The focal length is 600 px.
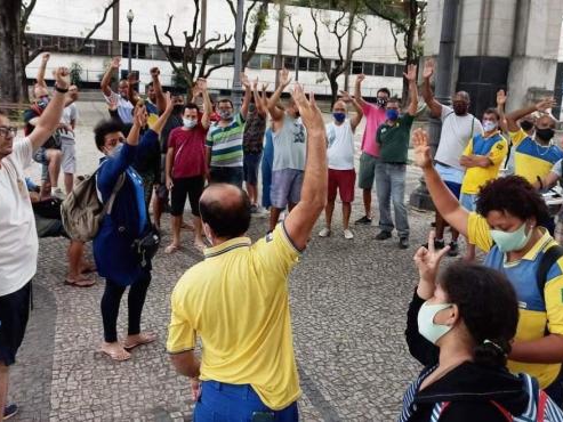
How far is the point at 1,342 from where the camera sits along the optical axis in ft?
10.1

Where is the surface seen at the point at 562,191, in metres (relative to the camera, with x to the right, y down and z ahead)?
(2.44, -0.17, 5.13)

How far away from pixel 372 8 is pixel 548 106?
1171 inches

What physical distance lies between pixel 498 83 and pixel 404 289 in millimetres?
6808

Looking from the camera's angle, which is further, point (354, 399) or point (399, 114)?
point (399, 114)

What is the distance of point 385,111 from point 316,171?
5.54 m

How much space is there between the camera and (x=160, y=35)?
145ft

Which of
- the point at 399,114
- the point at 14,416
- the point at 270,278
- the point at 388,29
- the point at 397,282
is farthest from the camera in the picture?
the point at 388,29

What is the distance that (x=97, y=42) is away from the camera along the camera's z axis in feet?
143

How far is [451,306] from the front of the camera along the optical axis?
1732 mm

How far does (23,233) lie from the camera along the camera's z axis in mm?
3198

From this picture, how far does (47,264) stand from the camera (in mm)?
6361

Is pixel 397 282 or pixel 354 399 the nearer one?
pixel 354 399

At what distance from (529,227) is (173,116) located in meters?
6.30

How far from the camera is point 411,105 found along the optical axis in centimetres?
689

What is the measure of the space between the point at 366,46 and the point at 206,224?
51.9 m

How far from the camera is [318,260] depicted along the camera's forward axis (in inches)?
264

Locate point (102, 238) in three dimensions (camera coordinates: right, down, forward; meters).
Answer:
(-1.22, 0.19, 4.11)

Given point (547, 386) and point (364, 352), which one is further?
point (364, 352)

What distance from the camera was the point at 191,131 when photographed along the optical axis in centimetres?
696

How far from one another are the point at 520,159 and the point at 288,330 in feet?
14.3

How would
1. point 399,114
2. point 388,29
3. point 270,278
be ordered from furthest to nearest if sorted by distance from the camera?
point 388,29
point 399,114
point 270,278

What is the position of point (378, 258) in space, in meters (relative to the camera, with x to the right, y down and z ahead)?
(1.11, 0.54, 6.84)
